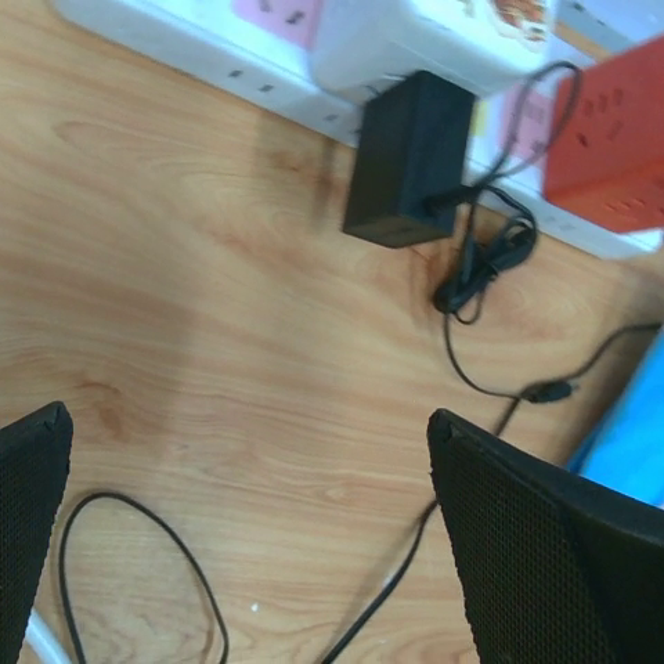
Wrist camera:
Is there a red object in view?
Yes, at the upper right.
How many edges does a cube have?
Twelve edges
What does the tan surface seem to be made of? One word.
Wood
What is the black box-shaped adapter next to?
A white power strip
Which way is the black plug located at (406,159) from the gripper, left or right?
right
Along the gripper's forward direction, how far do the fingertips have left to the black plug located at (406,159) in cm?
8.1 centimeters
